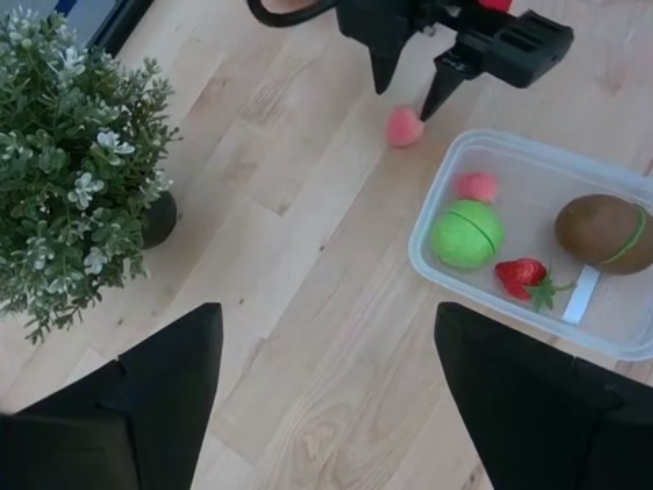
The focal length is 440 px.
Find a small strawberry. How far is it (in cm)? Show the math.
Position in the image: (523, 274)
Edge pixels: (501, 262), (553, 297)
Span in pixels = √((553 - 501)² + (297 - 262)²) = 63 px
Actual span ≈ 4.4 cm
Depth = focal length × actual span / span in pixels = 440 × 4.4 / 63 = 30.7 cm
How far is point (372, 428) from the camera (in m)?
0.35
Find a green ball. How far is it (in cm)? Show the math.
Position in the image: (468, 226)
Edge pixels: (442, 260), (491, 211)
Span in pixels = √((491 - 442)² + (260 - 211)²) = 69 px
Actual span ≈ 5.1 cm
Depth = focal length × actual span / span in pixels = 440 × 5.1 / 69 = 32.5 cm
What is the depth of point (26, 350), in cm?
42.1
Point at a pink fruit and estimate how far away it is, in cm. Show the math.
Position in the image: (404, 128)
Edge pixels: (405, 106), (405, 146)
Span in pixels = 146 - 106 = 40 px
Actual span ≈ 3.3 cm
Depth = focal length × actual span / span in pixels = 440 × 3.3 / 40 = 36.3 cm
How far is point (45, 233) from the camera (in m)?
0.25
